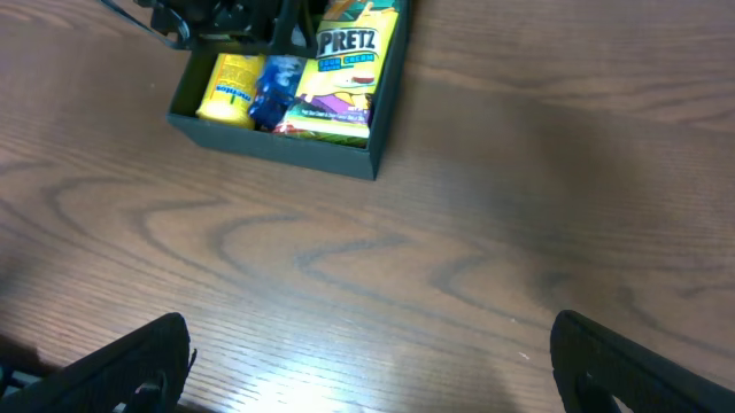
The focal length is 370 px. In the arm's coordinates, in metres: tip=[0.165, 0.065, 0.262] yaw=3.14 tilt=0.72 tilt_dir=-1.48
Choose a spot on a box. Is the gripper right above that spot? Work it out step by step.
Box: at (350, 161)
Spot straight below the gripper: (387, 322)
Offset right in the image ≈ -0.031 m
Offset up in the image ≈ 0.145 m
Image right, in the arm's axes = (cos(yaw), sin(yaw)) = (cos(3.14), sin(3.14)) = (-1.000, 0.002)
Image up, in the arm's axes = (-sin(yaw), cos(yaw)) = (-0.002, -1.000)
Move = offset right × image right + offset up × image up = -0.031 × (-1.000, 0.002) + 0.145 × (-0.002, -1.000) = (0.031, -0.145) m
New position = tip + move = (0.165, 0.065) + (0.031, -0.145) = (0.196, -0.080) m
Length of the move = √(0.031² + (-0.145)²) = 0.148 m
Lined up (within 0.02 m)? 0.148 ≥ 0.02, so no
